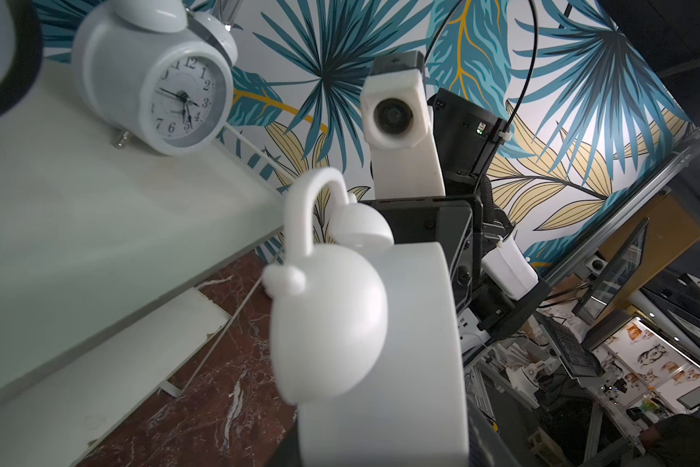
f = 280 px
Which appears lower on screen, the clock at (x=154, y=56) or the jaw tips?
The jaw tips.
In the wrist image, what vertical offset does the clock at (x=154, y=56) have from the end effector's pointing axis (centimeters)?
Up: 10.9 centimetres.
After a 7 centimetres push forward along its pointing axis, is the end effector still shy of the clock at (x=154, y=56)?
Yes.
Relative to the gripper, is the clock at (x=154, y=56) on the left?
Yes.
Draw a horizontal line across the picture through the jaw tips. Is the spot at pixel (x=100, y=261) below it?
No.
